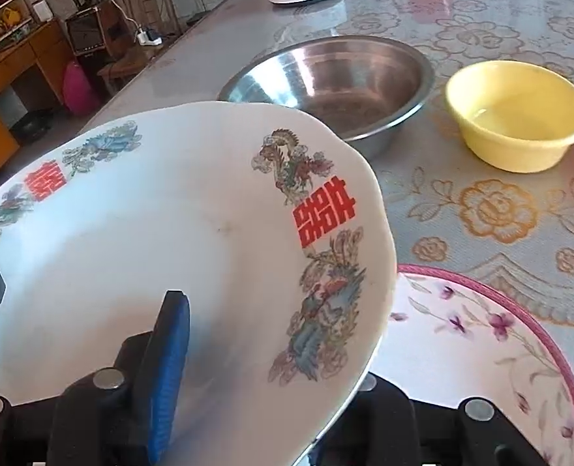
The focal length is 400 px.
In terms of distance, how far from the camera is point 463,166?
0.271 m

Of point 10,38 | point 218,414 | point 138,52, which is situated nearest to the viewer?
point 218,414

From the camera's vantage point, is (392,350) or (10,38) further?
(10,38)

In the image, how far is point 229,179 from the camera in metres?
0.160

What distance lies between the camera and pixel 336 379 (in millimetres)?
79

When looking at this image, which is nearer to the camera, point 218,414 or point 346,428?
point 346,428

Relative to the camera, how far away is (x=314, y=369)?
8.8 cm

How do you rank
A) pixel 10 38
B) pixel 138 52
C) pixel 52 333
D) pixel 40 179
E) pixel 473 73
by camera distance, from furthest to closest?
pixel 10 38 → pixel 138 52 → pixel 473 73 → pixel 40 179 → pixel 52 333

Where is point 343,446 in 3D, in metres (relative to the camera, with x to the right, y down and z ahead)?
(0.012, 0.043, 0.072)

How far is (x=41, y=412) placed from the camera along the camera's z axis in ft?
0.224

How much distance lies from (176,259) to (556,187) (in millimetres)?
250

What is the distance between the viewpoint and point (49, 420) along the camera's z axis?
67 millimetres

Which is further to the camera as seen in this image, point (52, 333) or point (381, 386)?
point (52, 333)

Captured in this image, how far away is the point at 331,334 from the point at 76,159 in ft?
0.510

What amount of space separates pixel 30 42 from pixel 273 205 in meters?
2.969

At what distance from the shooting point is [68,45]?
94.50 inches

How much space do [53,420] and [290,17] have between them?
0.635m

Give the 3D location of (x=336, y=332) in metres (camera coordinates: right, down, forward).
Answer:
(0.012, 0.023, 0.091)

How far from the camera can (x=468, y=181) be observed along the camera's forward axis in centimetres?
26.0

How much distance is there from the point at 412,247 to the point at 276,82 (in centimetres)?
19.6

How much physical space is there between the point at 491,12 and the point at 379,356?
0.495 m

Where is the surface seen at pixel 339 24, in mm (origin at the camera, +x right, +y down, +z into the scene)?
(81, -287, 503)

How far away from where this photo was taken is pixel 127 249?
0.164 m
